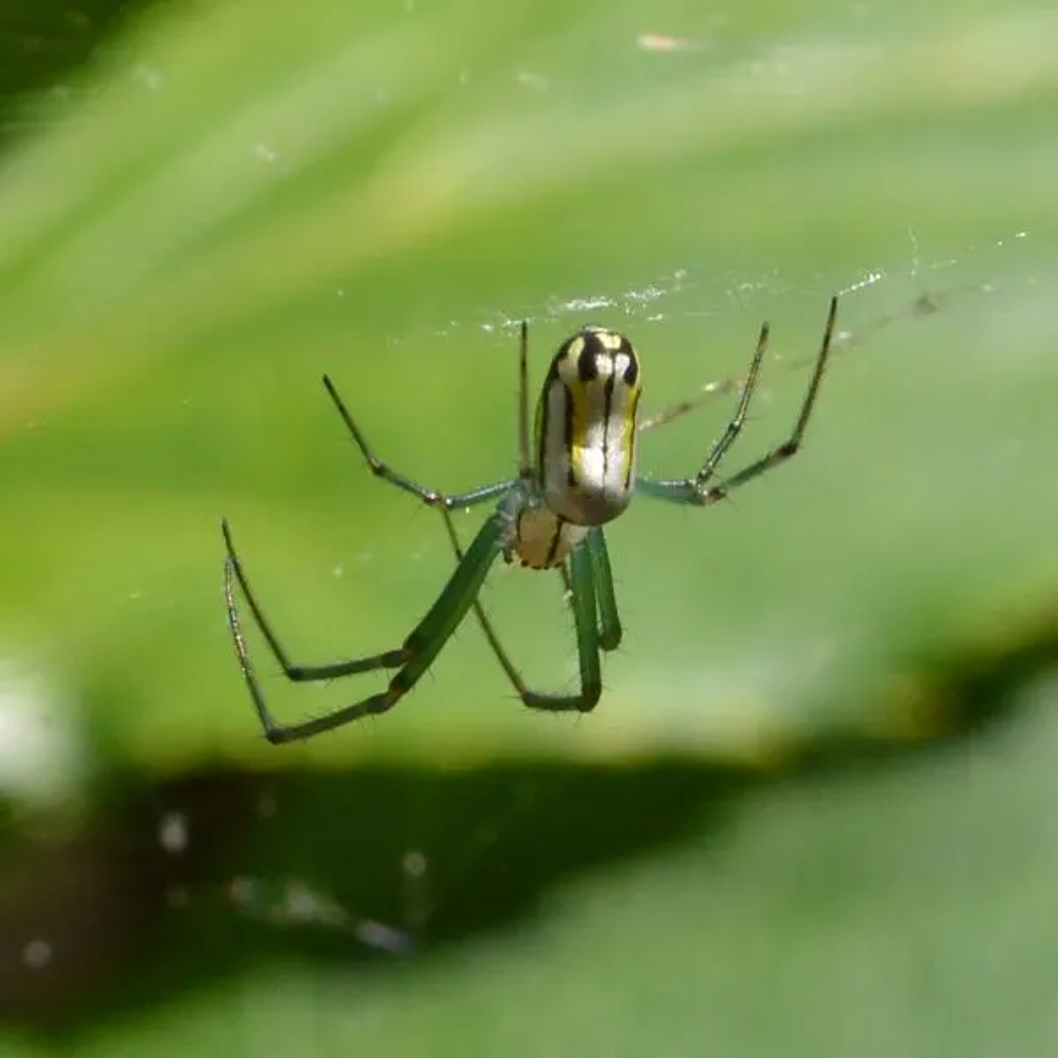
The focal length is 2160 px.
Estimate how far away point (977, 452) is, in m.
0.049
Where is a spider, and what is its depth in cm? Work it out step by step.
Pixel: (535, 521)
Opposite edges: (260, 716), (836, 304)
Size in pixels = sqrt((836 - 260)^2 + (716 - 304)^2) = 708 px
Physical size: about 1.6 cm
Depth = focal length * physical size / size in pixels = 2160 * 1.6 / 708 = 4.9 cm
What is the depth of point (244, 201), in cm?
5.2
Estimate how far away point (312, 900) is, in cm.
5.4
